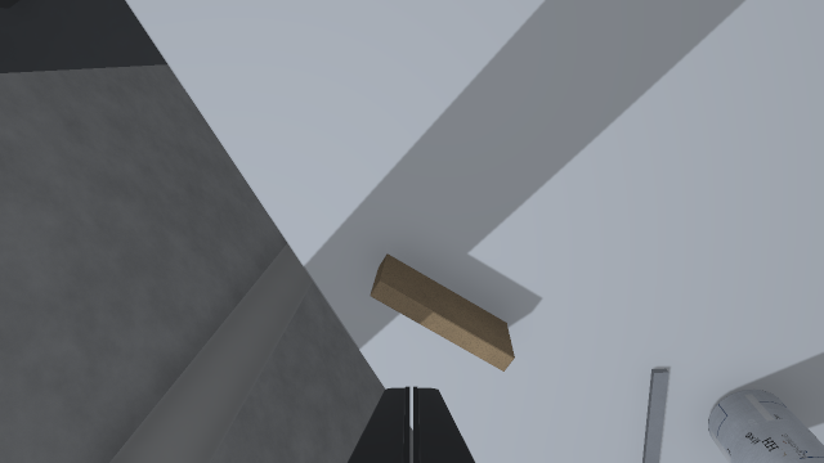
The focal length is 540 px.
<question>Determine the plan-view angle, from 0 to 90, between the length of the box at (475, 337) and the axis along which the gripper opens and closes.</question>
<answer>31°.</answer>
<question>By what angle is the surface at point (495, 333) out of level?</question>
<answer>90°.</answer>
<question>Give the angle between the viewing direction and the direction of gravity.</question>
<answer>19°.</answer>
